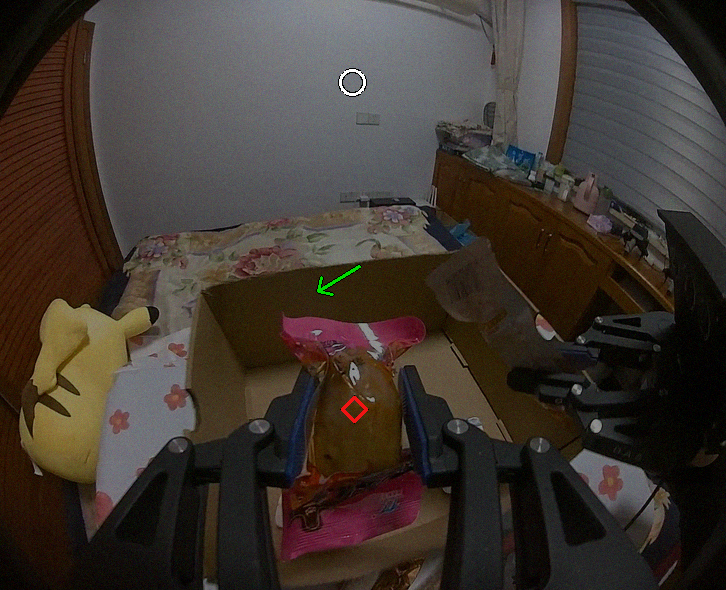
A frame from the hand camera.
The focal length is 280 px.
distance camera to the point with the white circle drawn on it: 1418 mm.
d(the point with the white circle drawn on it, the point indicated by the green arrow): 1830 mm.
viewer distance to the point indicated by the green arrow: 271 mm.
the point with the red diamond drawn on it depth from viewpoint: 94 mm.
